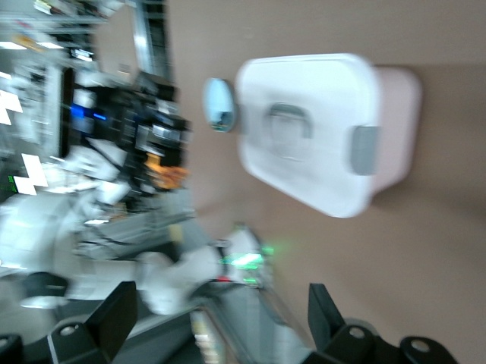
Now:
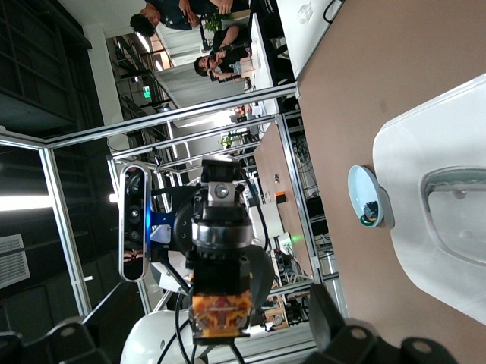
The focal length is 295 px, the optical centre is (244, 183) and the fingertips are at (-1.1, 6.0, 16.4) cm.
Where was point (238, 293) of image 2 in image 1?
[172, 166]
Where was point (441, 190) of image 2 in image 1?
[280, 115]
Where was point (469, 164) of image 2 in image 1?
[296, 104]
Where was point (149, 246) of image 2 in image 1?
[73, 133]
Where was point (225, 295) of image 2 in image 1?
[163, 166]
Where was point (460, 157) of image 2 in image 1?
[294, 99]
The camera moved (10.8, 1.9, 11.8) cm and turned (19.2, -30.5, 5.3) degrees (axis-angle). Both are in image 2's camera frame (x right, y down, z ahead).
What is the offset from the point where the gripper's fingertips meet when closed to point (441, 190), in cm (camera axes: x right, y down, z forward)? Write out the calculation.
Match in image 1: (280, 115)
Lens distortion: small, but there's too little parallax to triangulate reliably
Depth by eye ≈ 30.8 cm
Right of the camera ≈ 20.8 cm
Down from the camera ≈ 0.8 cm
From the fingertips = (right, down, depth) - fingertips = (20.8, 0.8, 30.8) - (-1.1, 6.0, 16.4) = (21.9, -5.2, 14.4) cm
If I closed now, would that point be between the fingertips? no
